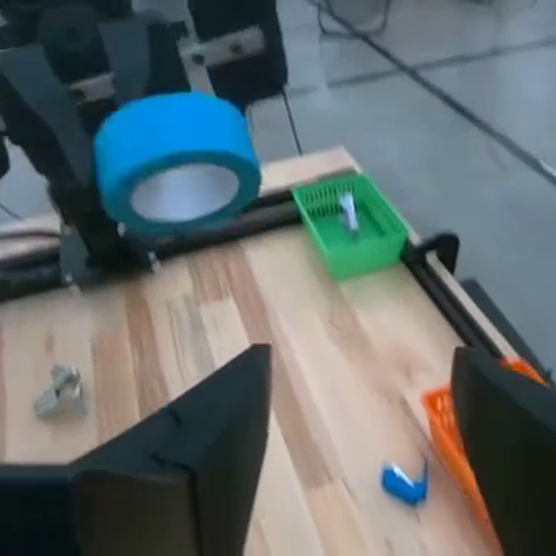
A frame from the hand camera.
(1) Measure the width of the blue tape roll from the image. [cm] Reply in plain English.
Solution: The blue tape roll: about 5.6 centimeters.
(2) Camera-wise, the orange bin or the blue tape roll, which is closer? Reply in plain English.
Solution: The blue tape roll, I think.
